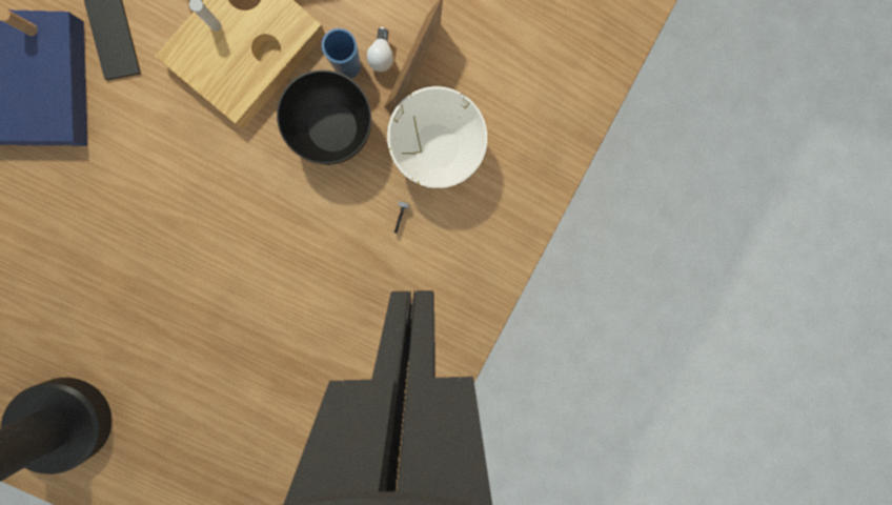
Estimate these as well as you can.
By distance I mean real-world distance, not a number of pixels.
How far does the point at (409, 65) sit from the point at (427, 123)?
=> 64 millimetres.
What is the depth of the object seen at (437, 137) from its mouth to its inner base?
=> 38 millimetres.
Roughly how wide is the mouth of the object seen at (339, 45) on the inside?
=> 28 millimetres.
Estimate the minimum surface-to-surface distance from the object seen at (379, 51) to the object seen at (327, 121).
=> 31 millimetres.
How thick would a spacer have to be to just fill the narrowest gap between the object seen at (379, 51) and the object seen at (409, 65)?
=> 11 millimetres.
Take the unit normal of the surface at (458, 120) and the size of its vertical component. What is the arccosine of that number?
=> 44 deg.
